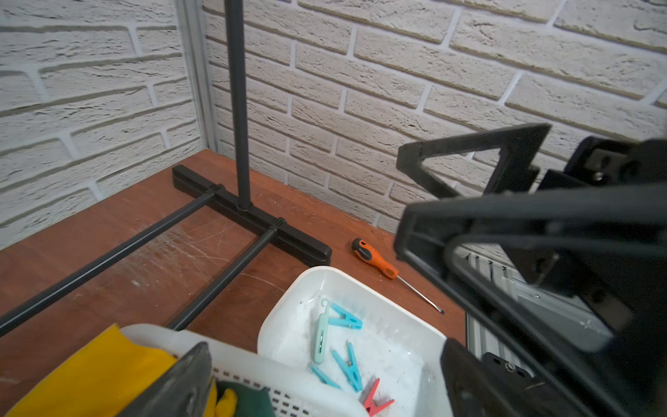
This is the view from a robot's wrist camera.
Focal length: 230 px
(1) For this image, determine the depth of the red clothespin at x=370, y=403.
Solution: 29.8cm
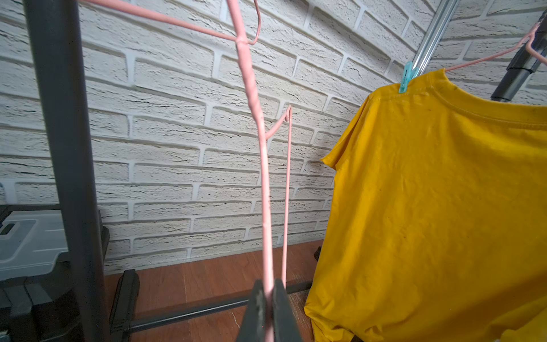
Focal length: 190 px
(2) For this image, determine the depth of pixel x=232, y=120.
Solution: 44.5cm
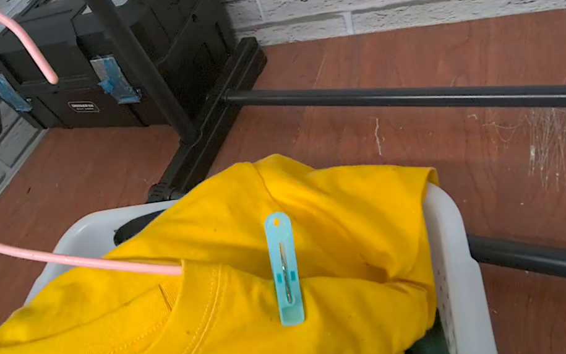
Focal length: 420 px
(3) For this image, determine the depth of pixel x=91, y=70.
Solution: 55.2cm
